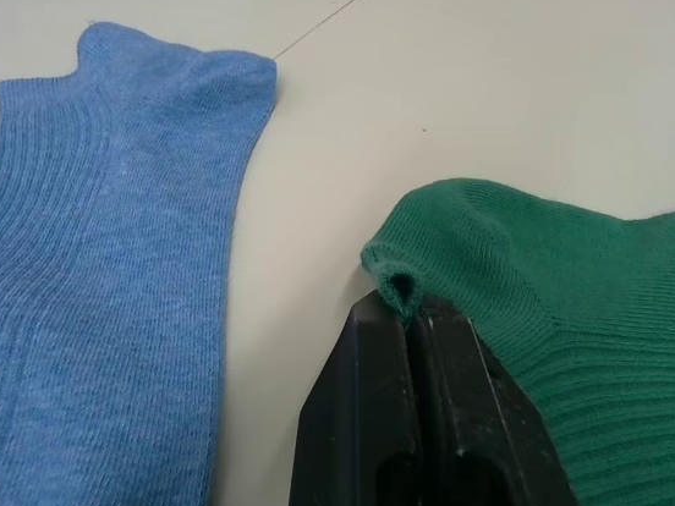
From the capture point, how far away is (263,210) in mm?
135

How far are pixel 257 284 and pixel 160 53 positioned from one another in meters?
0.11

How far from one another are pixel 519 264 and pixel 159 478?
8.7 centimetres

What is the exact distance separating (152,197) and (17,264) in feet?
0.12

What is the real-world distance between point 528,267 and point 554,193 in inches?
1.26

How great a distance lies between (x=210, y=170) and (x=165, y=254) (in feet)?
0.11

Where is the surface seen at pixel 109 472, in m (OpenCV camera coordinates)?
(-0.041, 0.039, 0.087)

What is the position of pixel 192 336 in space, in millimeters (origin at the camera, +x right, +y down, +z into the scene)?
(-32, 19, 108)

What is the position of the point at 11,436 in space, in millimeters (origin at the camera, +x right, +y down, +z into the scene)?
(-61, 34, 91)

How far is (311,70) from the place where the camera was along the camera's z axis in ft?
0.59

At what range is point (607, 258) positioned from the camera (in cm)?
11.7

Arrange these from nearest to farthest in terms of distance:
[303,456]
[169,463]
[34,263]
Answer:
[303,456] < [169,463] < [34,263]

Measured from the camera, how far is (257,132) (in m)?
0.16

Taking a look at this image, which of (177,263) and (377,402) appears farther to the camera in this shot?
(177,263)

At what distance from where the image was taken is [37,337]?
0.341 feet

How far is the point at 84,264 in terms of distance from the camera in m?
0.12

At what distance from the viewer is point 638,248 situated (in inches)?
4.68

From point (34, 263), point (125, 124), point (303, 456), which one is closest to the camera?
point (303, 456)

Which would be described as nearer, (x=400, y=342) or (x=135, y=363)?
(x=400, y=342)

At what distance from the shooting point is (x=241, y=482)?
91mm

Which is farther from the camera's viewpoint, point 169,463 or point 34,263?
point 34,263

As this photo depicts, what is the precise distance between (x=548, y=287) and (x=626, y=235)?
32 mm

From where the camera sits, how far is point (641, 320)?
0.10 meters
